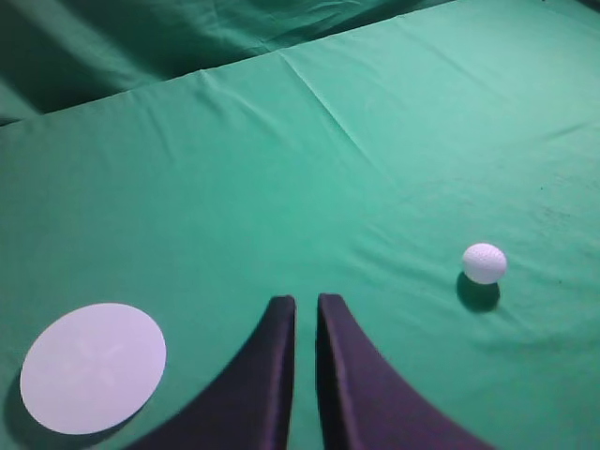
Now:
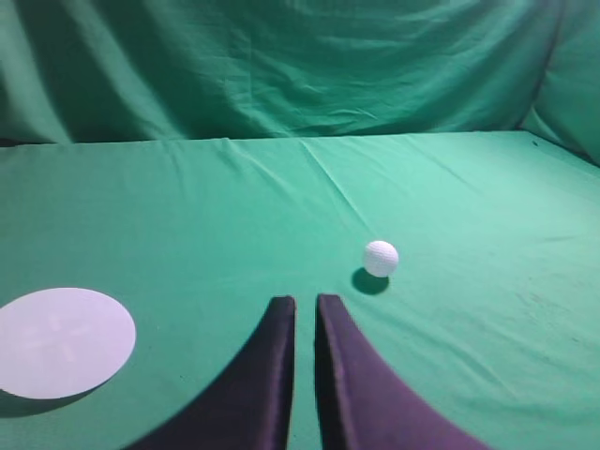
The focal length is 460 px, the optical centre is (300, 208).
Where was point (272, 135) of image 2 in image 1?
[249, 53]
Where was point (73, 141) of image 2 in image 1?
[39, 112]
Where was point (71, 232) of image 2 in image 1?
[72, 234]
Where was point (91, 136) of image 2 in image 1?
[56, 101]
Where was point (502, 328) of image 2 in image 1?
[516, 256]
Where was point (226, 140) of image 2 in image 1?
[200, 72]
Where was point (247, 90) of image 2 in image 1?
[211, 8]
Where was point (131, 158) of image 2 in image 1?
[106, 123]
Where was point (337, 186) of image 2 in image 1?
[329, 111]
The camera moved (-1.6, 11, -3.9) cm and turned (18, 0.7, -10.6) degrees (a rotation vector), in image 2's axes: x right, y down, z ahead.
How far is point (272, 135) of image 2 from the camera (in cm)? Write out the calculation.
Match in image 1: (249, 53)
Lens distortion: small
Without the rotation = (249, 53) rotated by (-18, -0.7, 10.6) degrees = (261, 195)
Parallax in y = 195 − 135 = 60 px
Pixels from centre = 195 − 208 = -13 px
Depth = (focal length × move down − pixels from centre × move ahead) ÷ parallax = (460 × 11 − (-13) × (-3.9)) ÷ 60 = (5060 − 50.7) ÷ 60 = 5009.3 ÷ 60 = 83.5 cm
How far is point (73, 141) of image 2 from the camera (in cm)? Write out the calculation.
Match in image 1: (39, 112)
Lens distortion: small
Without the rotation = (39, 112) rotated by (-18, -0.7, 10.6) degrees = (48, 211)
Parallax in y = 211 − 141 = 70 px
Pixels from centre = 211 − 208 = 3 px
Depth = (focal length × move down − pixels from centre × move ahead) ÷ parallax = (460 × 11 − 3 × (-3.9)) ÷ 70 = (5060 − (-11.7)) ÷ 70 = 5071.7 ÷ 70 = 72.5 cm
